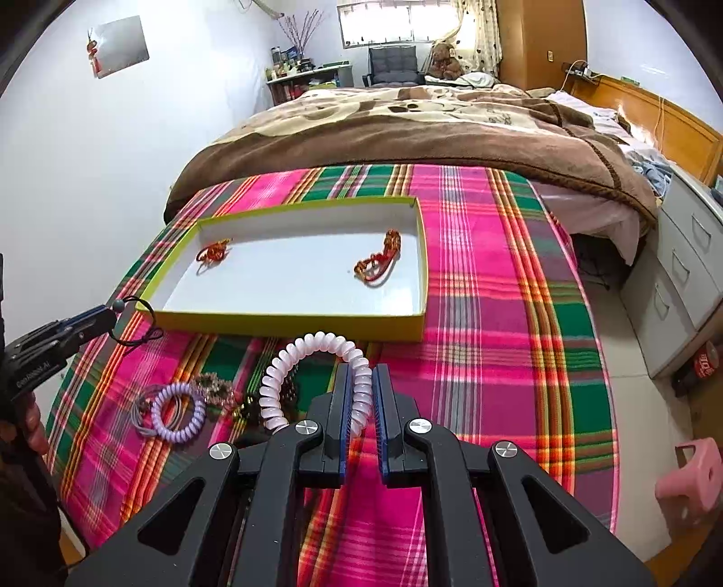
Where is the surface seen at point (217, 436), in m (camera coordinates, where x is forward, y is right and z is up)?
(0.166, -0.102, -0.096)

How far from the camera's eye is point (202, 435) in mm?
166

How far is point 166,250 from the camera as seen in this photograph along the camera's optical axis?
34.8cm

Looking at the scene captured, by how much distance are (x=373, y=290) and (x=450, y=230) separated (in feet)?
0.375

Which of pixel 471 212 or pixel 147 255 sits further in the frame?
pixel 147 255

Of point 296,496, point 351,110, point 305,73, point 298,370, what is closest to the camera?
point 296,496

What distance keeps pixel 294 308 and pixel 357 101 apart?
1.218m

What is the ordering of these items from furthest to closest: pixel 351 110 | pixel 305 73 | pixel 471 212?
1. pixel 305 73
2. pixel 351 110
3. pixel 471 212

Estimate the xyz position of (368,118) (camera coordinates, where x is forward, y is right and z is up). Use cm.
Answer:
(76.6, 3.0, 60.7)

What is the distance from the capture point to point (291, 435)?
0.072 m

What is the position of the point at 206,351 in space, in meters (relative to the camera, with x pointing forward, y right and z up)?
(0.216, -0.134, -0.043)

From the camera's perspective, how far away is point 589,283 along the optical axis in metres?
0.803

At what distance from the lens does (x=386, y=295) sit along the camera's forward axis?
0.227 metres

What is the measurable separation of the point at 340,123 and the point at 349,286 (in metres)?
0.758

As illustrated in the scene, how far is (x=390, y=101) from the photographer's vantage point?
957 mm

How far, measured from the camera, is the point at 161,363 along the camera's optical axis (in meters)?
0.213

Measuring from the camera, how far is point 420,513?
0.400 feet

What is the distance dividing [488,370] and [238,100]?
2.533 m

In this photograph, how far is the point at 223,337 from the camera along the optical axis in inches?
8.78

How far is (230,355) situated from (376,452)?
14.0cm

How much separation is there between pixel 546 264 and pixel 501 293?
71mm

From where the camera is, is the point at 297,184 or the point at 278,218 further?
the point at 297,184

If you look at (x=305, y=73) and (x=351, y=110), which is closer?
(x=351, y=110)
